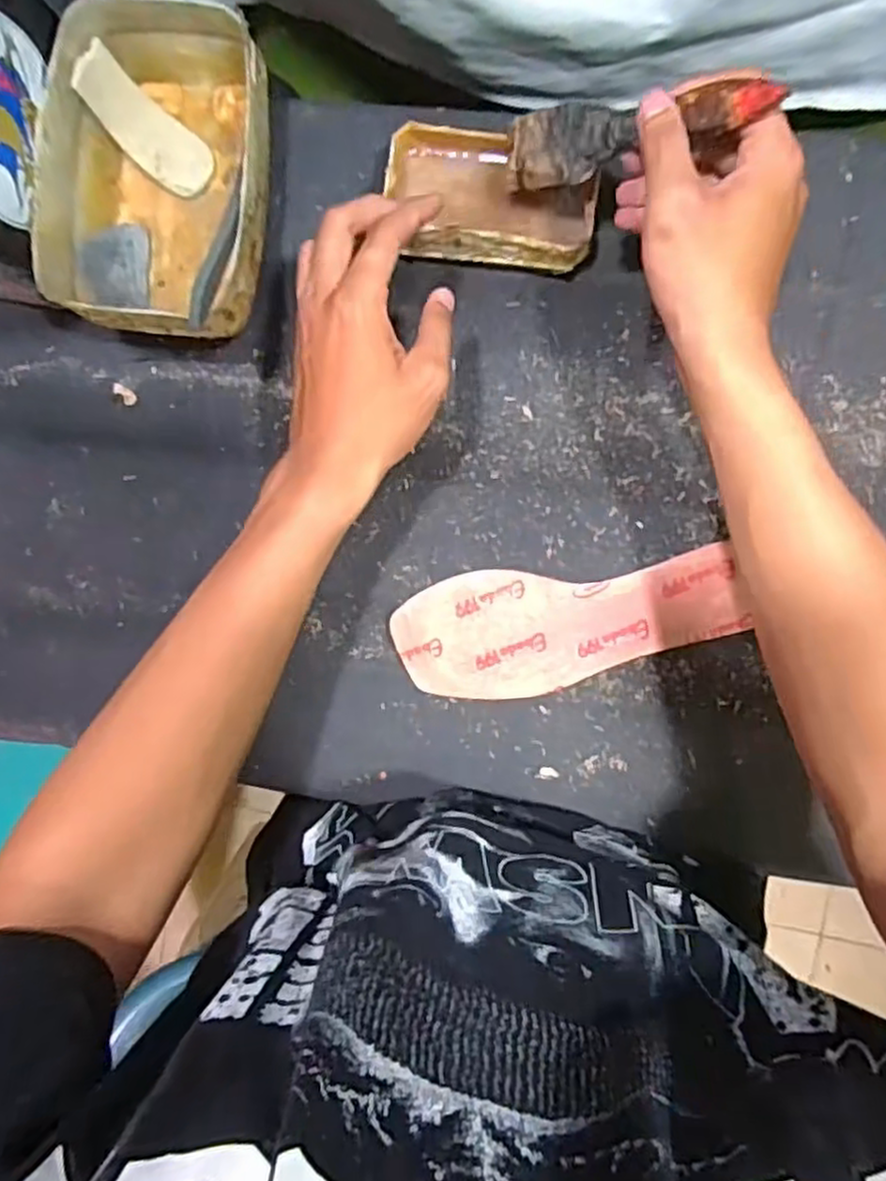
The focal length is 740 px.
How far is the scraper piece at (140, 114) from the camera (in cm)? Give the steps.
Edges: (76, 60), (206, 188)
Physical span parallel to the image plane ≈ 11.6 cm
Span in pixels = √((206 − 76)² + (188 − 60)²) = 182 px
Distance = focal length × physical span ÷ span in pixels = 740 × 11.6 ÷ 182 = 47.2 cm
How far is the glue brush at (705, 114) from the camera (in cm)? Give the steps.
Edges: (509, 149), (780, 105)
Physical span parallel to the image plane ≈ 14.0 cm
Span in pixels = √((780 − 509)² + (149 − 105)²) = 275 px
Distance = focal length × physical span ÷ span in pixels = 740 × 14.0 ÷ 275 = 37.7 cm
